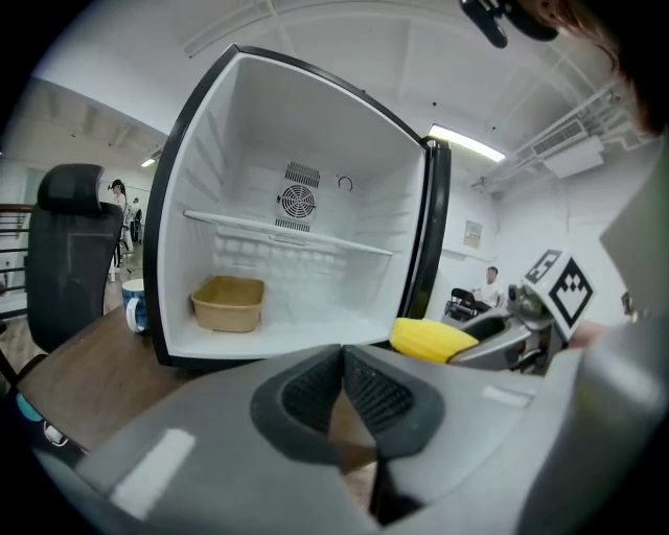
> Let me know whether the surface at (397, 227) is farther from the camera than 60 cm.
no
> Depth-wise, which is further back, the surface at (419, 170) or the surface at (240, 238)?
the surface at (240, 238)
> How far from the camera would you say the surface at (240, 217) is (centimetres)?
32.3 cm
> What is the distance between the camera and the surface at (418, 285) (centimetres)?
28.5 cm
> Is it the surface at (194, 239) or the surface at (344, 283) that's closer to the camera?
the surface at (194, 239)
> Any idea how far the surface at (419, 170) is from the surface at (240, 217) (centimetres)?
40.7 cm
